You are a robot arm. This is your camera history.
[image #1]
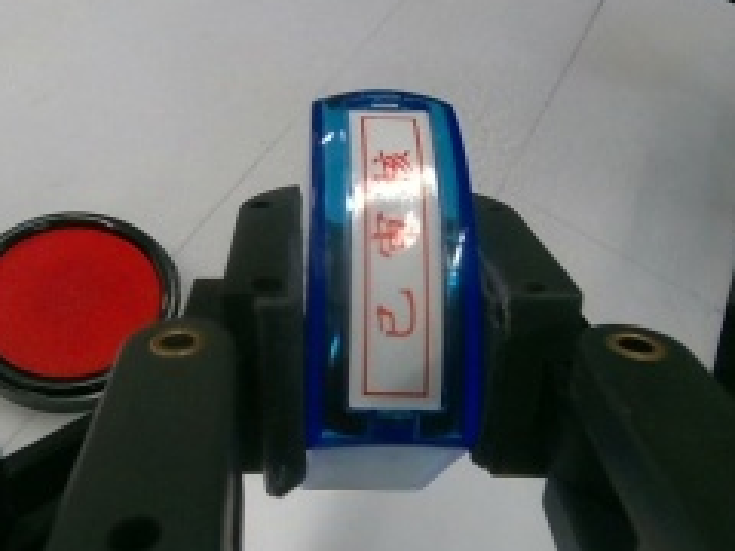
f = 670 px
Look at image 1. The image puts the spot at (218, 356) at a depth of 7.4 cm.
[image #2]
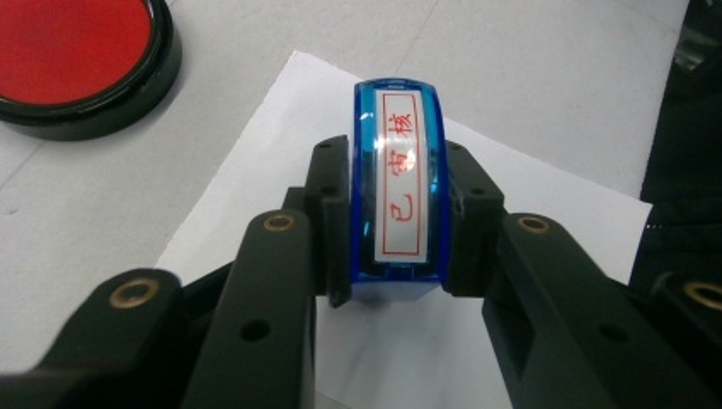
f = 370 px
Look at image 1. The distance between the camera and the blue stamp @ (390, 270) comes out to 9.1 cm.
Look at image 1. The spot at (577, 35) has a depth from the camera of 38.2 cm.
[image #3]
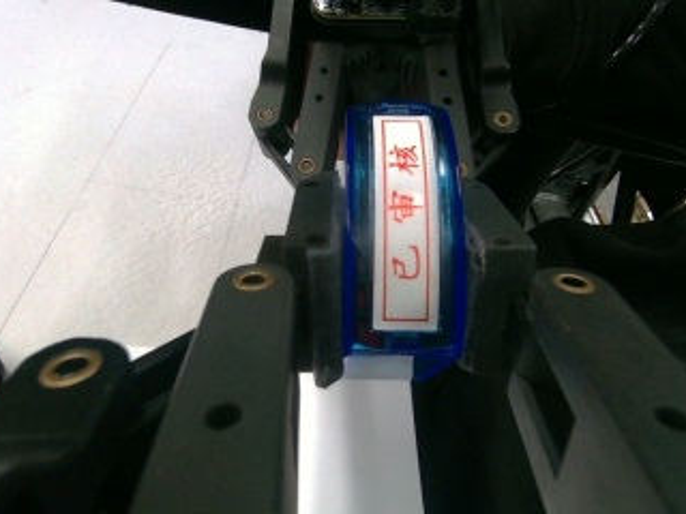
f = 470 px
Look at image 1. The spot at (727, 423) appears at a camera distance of 6.5 cm.
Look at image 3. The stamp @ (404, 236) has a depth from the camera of 9.5 cm.
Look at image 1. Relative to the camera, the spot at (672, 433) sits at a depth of 6.4 cm.
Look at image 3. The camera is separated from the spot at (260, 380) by 5.8 cm.
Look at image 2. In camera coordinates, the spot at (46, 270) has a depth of 11.2 cm.
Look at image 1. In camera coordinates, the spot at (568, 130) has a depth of 33.3 cm.
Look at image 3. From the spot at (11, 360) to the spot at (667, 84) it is 43.0 cm.
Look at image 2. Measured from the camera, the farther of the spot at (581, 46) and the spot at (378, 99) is the spot at (581, 46).
